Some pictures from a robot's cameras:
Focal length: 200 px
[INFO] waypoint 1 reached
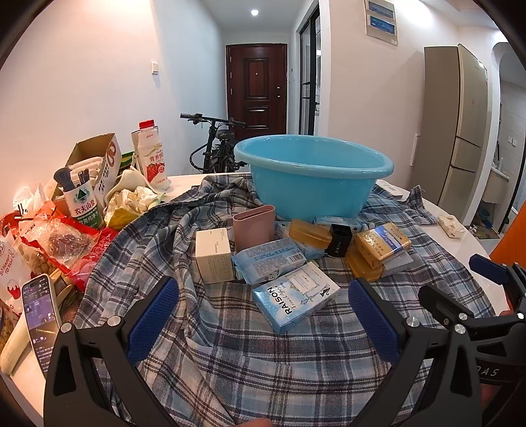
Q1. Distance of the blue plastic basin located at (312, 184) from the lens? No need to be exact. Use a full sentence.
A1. From the viewpoint of this photo, the blue plastic basin located at (312, 184) is 267 mm away.

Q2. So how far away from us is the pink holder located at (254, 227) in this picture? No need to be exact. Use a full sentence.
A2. The depth of the pink holder located at (254, 227) is 268 mm.

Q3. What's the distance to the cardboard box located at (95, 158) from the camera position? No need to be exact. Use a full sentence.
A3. The estimated depth of the cardboard box located at (95, 158) from the camera is 345 mm.

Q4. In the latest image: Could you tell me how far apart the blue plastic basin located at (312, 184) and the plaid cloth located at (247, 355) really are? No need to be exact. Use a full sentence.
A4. The plaid cloth located at (247, 355) lies at a distance from the blue plastic basin located at (312, 184) of about 224 mm.

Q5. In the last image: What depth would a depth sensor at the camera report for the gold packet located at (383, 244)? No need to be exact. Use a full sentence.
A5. The z-distance from the camera to the gold packet located at (383, 244) is 237 mm.

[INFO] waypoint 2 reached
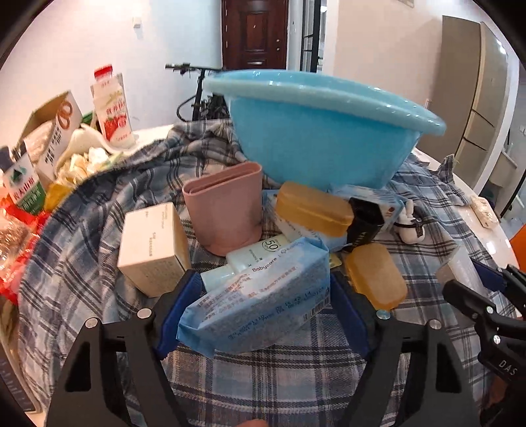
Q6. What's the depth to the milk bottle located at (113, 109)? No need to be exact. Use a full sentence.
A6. From the viewpoint of this photo, the milk bottle located at (113, 109) is 259 mm away.

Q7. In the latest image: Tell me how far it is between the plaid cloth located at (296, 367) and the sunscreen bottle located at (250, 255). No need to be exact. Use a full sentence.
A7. In the real scene, the plaid cloth located at (296, 367) and the sunscreen bottle located at (250, 255) are separated by 88 mm, point to point.

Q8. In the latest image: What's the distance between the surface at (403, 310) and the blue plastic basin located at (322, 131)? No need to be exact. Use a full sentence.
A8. The surface at (403, 310) and the blue plastic basin located at (322, 131) sit about 163 mm from each other.

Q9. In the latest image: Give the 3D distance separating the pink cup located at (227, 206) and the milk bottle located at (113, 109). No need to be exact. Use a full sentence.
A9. The distance of the pink cup located at (227, 206) from the milk bottle located at (113, 109) is about 339 mm.

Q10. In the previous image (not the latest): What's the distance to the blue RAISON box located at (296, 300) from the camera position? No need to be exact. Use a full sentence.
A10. The distance between the lens and the blue RAISON box located at (296, 300) is 199 mm.

